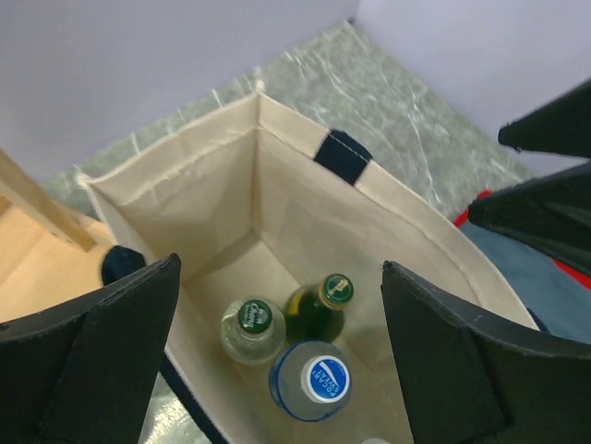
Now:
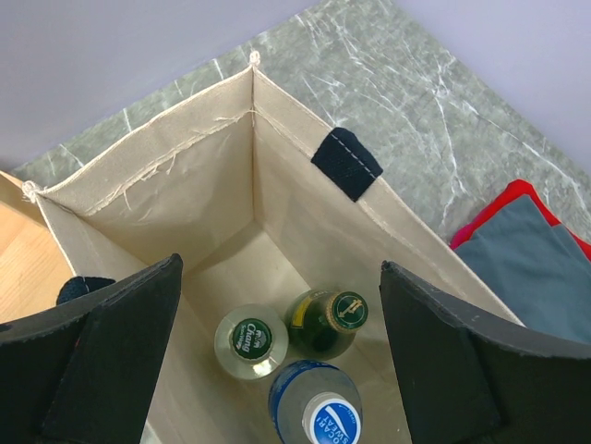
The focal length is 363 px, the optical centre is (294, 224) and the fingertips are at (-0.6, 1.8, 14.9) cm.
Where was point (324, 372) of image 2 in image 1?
[318, 343]
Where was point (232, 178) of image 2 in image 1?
[236, 187]
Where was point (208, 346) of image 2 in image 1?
[212, 340]
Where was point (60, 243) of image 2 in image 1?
[105, 222]
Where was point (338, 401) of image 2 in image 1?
[330, 358]
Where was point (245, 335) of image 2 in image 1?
[249, 313]
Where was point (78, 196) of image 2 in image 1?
[117, 188]
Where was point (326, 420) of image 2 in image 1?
[320, 373]
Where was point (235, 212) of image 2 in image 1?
[237, 219]
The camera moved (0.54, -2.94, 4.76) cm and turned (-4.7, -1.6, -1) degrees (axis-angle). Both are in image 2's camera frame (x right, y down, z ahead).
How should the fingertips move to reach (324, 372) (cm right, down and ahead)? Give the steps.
Match in image 1: (318, 343)
Lens distortion: small
With the camera's turn undone = (318, 343) rotated by (4.7, 1.6, 1) degrees = (326, 312)
Parallax in y = 312 - 372 = -60 px
Pixels from centre = 312 - 224 = 88 px
Depth = (focal length * move down - pixels from centre * move ahead) / parallax = (363 * (-2.94) - 88 * 4.76) / (-60) = (-1067.22 - 418.88) / (-60) = -1486.1 / (-60) = 24.8 cm
Right of the camera = (x - centre x) * depth / focal length = (324 - 294) * 24.8 / 363 = 2.0 cm
Down from the camera = (y - centre y) * depth / focal length = (372 - 224) * 24.8 / 363 = 10.1 cm
Offset = (right, down, depth) - fingertips = (2.0, 10.1, 24.8) - (-0.6, 1.8, 14.9) = (2.6, 8.3, 9.9) cm
Between the fingers? no
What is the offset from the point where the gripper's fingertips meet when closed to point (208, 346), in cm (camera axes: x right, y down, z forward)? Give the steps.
Match in image 1: (212, 340)
Lens distortion: small
With the camera's turn undone = (212, 340) rotated by (4.7, 1.6, 1) degrees = (223, 306)
Parallax in y = 306 - 346 = -40 px
Pixels from centre = 306 - 224 = 82 px
Depth = (focal length * move down - pixels from centre * move ahead) / parallax = (363 * (-2.94) - 82 * 4.76) / (-40) = (-1067.22 - 390.32) / (-40) = -1457.54 / (-40) = 36.4 cm
Right of the camera = (x - centre x) * depth / focal length = (208 - 294) * 36.4 / 363 = -8.6 cm
Down from the camera = (y - centre y) * depth / focal length = (346 - 224) * 36.4 / 363 = 12.2 cm
Offset = (right, down, depth) - fingertips = (-8.6, 12.2, 36.4) - (-0.6, 1.8, 14.9) = (-8.0, 10.4, 21.5) cm
Between the fingers? no
